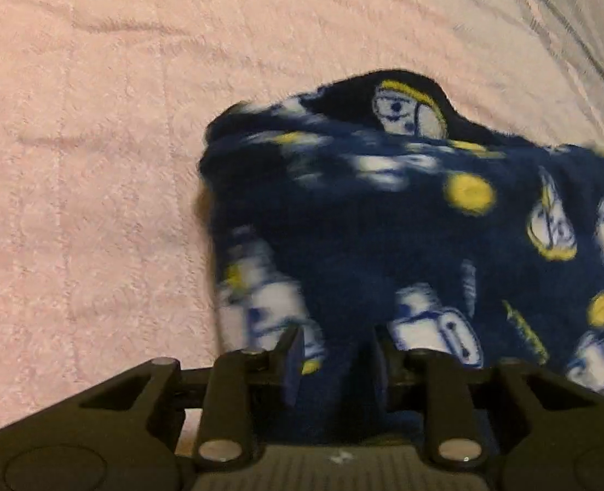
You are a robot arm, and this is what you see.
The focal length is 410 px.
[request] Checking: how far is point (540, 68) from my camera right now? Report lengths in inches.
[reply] About 16.9 inches.
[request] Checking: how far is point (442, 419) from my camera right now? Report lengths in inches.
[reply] About 2.7 inches.
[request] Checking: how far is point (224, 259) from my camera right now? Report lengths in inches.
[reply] About 7.2 inches.
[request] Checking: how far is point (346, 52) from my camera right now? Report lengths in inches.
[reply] About 12.1 inches.
